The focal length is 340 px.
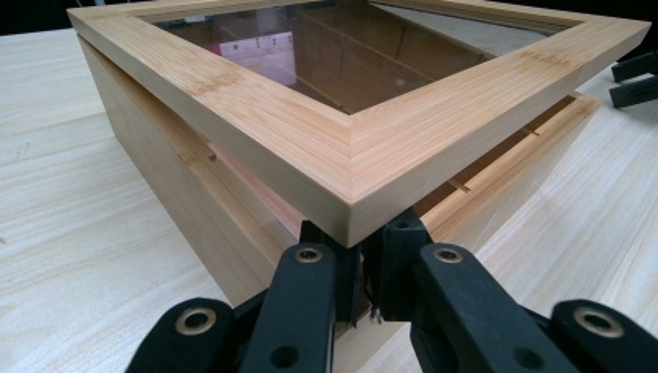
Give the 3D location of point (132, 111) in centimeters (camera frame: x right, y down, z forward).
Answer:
(-9.7, -3.7, 16.5)

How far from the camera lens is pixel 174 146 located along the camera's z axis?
12.1 centimetres

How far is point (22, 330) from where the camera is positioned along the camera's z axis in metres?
0.147

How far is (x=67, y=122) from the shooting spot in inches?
10.05

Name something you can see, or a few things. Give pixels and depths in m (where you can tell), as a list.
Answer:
- lid (349,146): 0.076 m
- box wall (155,179)

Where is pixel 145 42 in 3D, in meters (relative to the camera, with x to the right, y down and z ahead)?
(-0.079, -0.062, 0.143)

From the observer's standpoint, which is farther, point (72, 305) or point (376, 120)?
point (72, 305)

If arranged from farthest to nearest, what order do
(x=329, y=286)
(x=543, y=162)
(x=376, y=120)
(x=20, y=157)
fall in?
(x=20, y=157) > (x=543, y=162) > (x=376, y=120) > (x=329, y=286)

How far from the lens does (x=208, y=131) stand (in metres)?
0.094

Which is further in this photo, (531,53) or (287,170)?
(531,53)

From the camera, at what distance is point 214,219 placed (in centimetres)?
11.0

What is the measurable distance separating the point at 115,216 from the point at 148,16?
0.119m

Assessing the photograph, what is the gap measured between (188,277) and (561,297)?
0.207 m

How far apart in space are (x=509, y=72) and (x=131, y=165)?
230 millimetres

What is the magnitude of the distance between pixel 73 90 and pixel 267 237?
298 mm

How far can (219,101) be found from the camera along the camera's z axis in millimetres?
90

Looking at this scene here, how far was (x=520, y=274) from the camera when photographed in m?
0.200

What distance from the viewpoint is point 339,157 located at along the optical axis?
0.238 feet
